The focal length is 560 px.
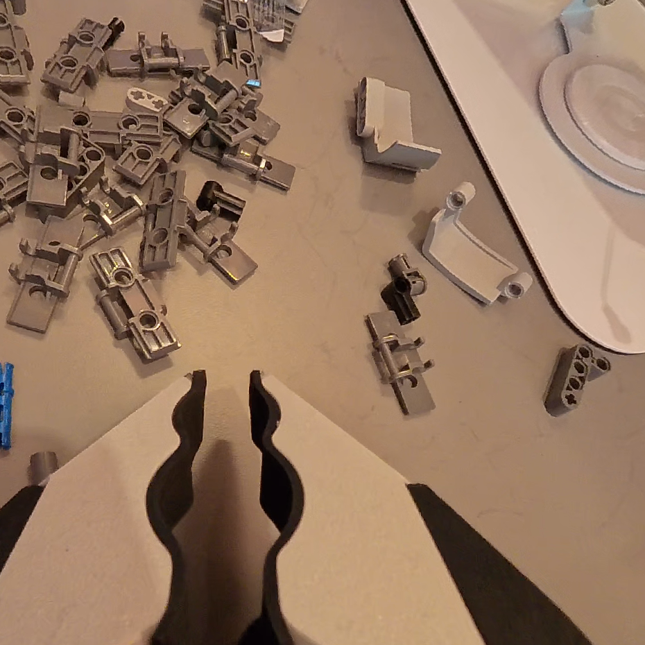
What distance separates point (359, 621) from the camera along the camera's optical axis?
0.220 feet

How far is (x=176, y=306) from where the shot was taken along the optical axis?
17.7 cm

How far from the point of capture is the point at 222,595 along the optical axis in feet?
0.448

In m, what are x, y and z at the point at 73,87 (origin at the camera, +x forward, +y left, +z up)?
(0.196, 0.087, 0.077)

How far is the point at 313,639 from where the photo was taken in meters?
0.063

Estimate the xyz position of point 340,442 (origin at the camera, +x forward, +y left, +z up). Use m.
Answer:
(0.105, -0.002, -0.024)

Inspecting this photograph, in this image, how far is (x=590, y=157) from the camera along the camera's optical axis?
29.4 cm

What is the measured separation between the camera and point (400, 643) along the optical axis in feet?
0.213

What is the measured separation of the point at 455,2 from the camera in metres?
0.325

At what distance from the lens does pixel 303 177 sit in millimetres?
229

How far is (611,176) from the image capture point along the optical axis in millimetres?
293

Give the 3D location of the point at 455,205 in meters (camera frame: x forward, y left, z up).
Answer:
(0.227, -0.044, 0.038)
